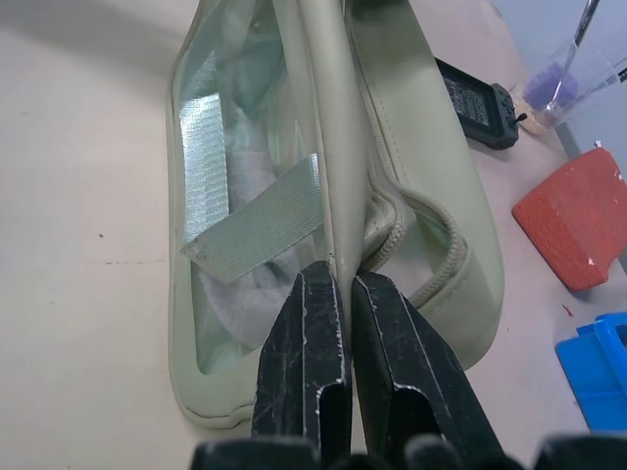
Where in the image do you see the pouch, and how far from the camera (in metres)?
(422, 166), 0.125 metres

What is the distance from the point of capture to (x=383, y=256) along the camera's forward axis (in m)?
0.096

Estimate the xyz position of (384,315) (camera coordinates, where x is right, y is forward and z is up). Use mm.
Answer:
(14, 72, -15)

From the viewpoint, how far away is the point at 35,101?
232 mm

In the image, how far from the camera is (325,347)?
6.5cm

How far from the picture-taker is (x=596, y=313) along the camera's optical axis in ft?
1.463

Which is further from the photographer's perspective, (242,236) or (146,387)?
(146,387)

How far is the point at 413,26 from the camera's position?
14.5 centimetres

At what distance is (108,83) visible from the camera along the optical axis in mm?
262

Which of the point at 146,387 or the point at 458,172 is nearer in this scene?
the point at 458,172

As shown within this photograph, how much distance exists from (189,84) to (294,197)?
0.145 metres

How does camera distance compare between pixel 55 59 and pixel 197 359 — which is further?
pixel 55 59

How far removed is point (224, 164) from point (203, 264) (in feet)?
0.205

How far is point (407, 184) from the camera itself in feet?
0.391

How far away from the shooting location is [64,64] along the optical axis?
0.252 m

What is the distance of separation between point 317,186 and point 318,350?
1.99 inches

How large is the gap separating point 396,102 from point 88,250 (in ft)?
0.575

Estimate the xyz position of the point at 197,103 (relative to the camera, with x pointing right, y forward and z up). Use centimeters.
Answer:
(-6.2, 21.4, 7.4)
